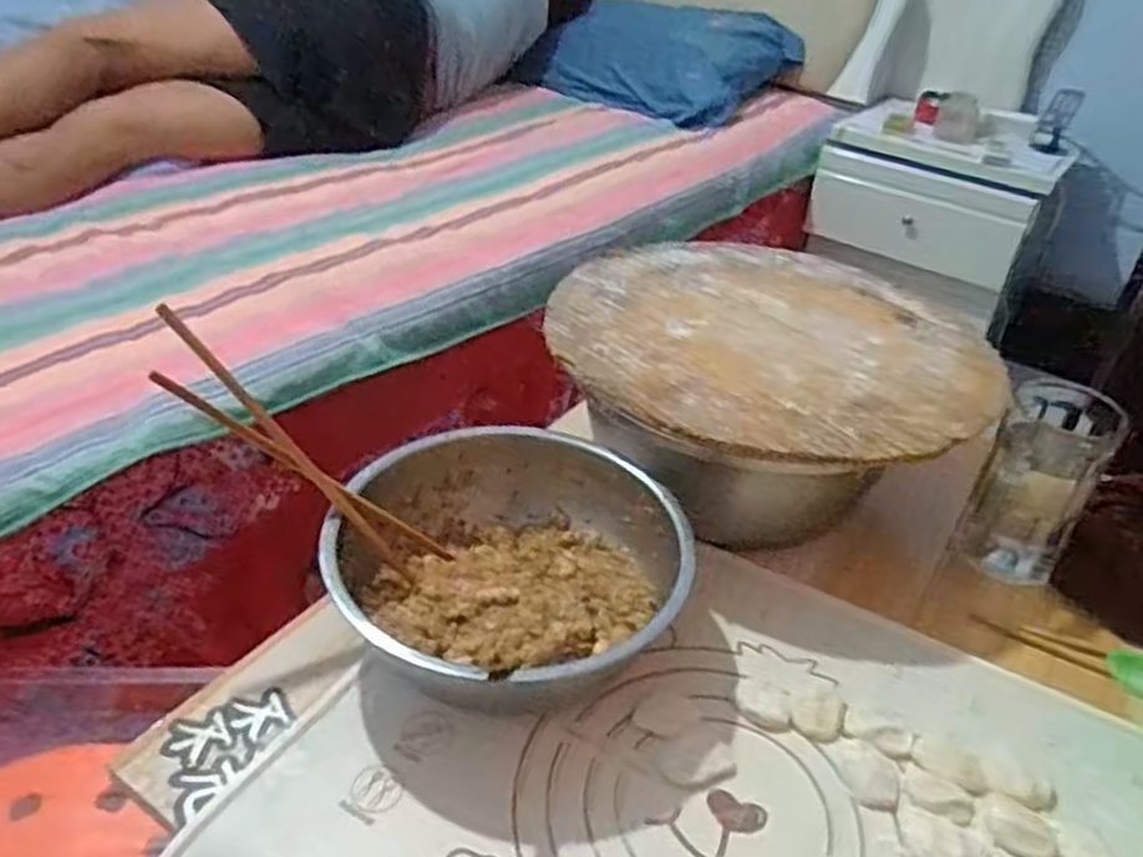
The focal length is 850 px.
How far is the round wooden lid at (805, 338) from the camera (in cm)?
70.3
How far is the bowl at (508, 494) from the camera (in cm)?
57.0
